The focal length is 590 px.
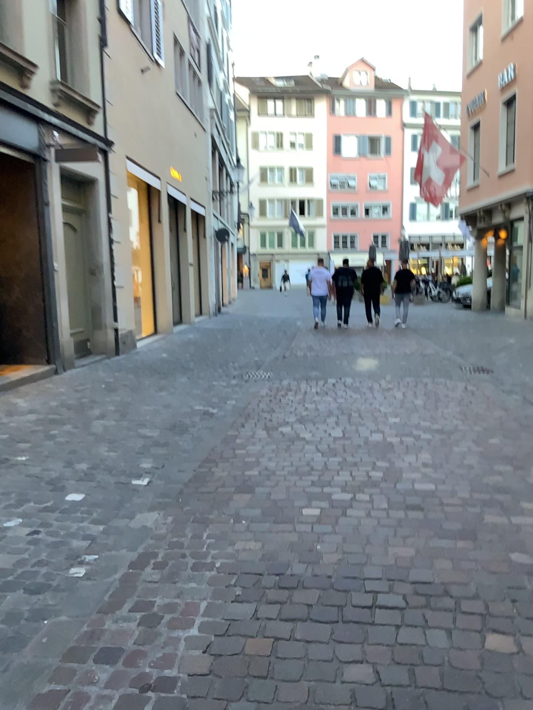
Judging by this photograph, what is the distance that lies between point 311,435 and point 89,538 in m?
2.17

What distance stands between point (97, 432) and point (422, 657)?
3499 mm

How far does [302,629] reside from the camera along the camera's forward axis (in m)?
2.09

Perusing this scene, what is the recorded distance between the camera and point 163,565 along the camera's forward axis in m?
2.64

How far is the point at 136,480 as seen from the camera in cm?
381

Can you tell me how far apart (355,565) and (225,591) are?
573 millimetres

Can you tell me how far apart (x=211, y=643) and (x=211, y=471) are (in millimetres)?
1929

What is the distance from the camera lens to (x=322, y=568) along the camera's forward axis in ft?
8.32

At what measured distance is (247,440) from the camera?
4.65m

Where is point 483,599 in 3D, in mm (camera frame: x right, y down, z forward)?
(828, 959, 2262)

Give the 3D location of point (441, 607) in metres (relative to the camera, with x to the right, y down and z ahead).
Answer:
(0.65, 0.97, 2.21)

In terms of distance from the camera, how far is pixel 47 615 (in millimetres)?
2275

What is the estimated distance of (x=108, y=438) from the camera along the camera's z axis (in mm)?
4719

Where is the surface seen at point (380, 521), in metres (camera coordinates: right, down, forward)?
(0.58, 0.88, 3.01)

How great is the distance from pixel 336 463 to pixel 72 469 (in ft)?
5.82

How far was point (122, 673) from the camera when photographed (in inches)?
75.2

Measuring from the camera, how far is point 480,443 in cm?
434
